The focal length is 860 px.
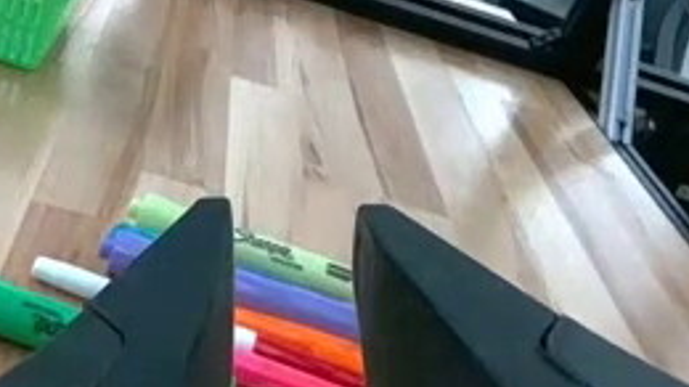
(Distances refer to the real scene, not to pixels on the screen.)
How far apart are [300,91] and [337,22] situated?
0.588 feet

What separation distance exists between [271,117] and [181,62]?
0.075 metres

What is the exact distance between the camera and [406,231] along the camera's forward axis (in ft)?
0.325

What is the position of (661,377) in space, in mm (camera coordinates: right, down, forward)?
(24, 14, 71)

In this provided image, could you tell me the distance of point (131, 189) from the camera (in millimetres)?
414

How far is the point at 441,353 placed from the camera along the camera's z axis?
80 millimetres

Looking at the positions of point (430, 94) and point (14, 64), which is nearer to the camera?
point (14, 64)

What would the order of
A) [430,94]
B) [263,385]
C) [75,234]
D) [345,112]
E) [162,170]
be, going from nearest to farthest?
[263,385] < [75,234] < [162,170] < [345,112] < [430,94]

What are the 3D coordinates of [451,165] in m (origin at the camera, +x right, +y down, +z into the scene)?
(0.068, -0.019, 0.576)

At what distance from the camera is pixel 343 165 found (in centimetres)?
51.7

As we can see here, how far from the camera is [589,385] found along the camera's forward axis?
0.222 feet

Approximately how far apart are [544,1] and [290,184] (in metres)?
0.474

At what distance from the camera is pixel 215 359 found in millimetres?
76

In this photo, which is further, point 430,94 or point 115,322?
point 430,94

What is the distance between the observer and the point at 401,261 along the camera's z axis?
0.091 metres

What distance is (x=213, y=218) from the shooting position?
0.099 metres

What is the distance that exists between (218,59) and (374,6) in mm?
233

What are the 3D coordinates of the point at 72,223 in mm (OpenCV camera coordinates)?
(-121, 14, 374)

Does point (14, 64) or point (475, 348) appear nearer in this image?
point (475, 348)

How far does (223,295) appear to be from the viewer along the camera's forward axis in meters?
0.081

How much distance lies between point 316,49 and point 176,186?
26.8 centimetres

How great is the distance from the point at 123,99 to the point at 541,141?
1.102 feet

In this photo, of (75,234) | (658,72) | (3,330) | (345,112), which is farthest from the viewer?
(658,72)
